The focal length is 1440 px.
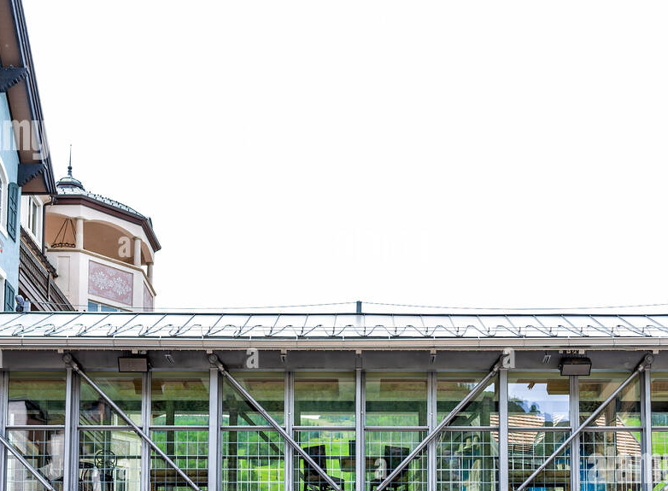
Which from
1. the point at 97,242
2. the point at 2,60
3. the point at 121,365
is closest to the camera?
the point at 121,365

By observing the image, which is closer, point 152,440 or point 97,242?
point 152,440

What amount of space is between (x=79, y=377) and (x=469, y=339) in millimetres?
6618

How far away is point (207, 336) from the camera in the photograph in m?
23.4

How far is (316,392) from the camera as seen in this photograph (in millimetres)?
24585

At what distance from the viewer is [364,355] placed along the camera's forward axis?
2423cm

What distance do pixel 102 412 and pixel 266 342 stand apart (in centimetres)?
346

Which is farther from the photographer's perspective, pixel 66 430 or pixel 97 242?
pixel 97 242

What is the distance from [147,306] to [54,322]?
5140cm

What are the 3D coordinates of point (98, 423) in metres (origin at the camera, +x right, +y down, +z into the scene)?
(-4.00, 3.03, 24.57)

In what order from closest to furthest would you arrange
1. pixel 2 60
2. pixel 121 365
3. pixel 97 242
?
pixel 121 365
pixel 2 60
pixel 97 242

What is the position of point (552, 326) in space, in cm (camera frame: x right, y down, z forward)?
(383, 142, 2512)

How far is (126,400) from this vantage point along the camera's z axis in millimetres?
24595

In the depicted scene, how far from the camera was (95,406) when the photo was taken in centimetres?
2459

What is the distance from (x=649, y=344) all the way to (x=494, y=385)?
2859mm

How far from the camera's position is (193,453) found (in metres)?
24.3

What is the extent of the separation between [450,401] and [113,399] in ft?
18.9

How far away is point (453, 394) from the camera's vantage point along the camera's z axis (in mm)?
24522

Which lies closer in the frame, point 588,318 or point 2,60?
point 588,318

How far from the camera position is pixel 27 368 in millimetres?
24542

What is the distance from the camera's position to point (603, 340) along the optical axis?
23.0 m

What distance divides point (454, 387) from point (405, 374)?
879 mm

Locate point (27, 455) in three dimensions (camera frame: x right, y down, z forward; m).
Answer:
(-5.16, 3.54, 24.36)
